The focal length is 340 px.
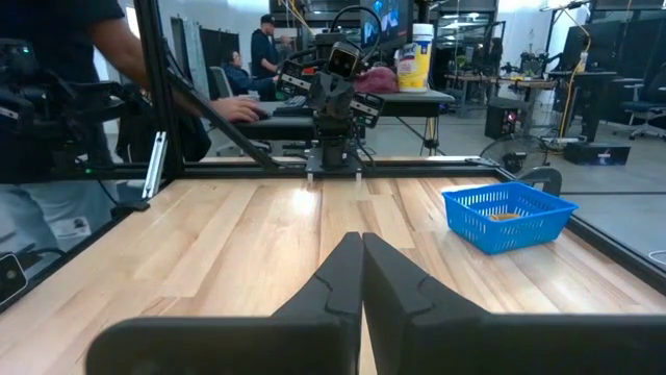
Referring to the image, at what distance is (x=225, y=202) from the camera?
63.7cm

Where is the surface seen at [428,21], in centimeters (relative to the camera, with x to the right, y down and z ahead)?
(34.2, -58.0, 115.1)

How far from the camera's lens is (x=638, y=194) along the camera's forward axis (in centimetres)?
305.2

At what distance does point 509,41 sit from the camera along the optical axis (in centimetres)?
521.9

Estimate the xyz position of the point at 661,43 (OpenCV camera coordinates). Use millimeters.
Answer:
(4081, -1801, 4107)

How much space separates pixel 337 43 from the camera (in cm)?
56.4

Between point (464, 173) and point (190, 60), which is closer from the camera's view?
point (464, 173)

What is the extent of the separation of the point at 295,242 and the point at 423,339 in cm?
44.5

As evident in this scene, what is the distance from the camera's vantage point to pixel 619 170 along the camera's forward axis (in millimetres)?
3711

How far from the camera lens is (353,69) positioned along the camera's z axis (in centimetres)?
57.9

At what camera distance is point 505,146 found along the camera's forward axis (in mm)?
2819

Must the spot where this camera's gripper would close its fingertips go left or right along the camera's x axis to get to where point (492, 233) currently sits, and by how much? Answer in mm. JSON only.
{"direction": "right", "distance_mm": 205}

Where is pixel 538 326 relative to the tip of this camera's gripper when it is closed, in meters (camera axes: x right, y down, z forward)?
(0.012, -0.004, -0.074)

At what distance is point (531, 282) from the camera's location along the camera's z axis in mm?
400

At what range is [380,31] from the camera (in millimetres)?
1091

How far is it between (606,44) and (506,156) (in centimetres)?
267.3

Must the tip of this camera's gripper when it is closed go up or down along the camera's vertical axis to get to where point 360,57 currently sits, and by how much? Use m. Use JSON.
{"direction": "up", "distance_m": 0.244}

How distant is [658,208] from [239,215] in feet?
11.828

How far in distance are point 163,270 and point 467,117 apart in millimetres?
7171

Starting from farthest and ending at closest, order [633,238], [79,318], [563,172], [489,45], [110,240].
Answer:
[489,45]
[563,172]
[633,238]
[110,240]
[79,318]

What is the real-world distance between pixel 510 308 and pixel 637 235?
9.173ft

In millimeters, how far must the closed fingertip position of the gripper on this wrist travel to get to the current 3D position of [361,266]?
30

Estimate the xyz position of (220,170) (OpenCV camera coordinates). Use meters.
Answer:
(-0.253, -0.046, 0.784)

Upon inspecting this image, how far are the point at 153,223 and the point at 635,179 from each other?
446.9 cm

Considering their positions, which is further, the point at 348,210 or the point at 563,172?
the point at 563,172

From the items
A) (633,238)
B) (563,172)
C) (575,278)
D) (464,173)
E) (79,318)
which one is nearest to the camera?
(79,318)
